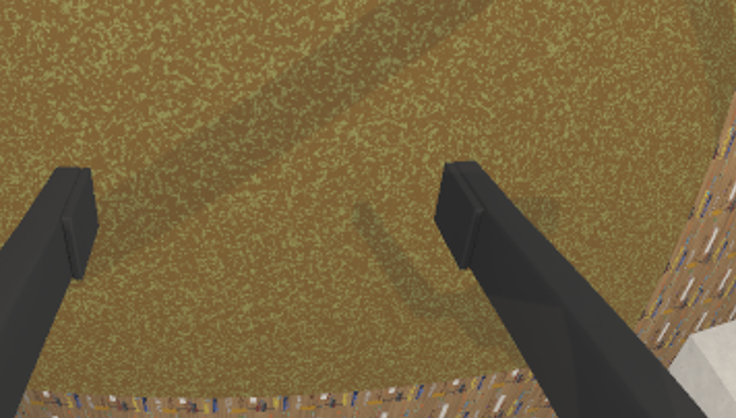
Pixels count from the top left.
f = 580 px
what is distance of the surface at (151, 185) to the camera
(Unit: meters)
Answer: Estimated at 0.38 meters.
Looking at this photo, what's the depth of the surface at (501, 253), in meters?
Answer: 0.12 meters from the camera.
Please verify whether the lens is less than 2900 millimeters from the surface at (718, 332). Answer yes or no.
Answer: Yes
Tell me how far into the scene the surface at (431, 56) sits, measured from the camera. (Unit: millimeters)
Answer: Around 372 millimeters.
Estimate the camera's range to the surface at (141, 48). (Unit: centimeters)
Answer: I'd estimate 32 centimeters.
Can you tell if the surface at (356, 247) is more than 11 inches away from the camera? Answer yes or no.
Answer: Yes
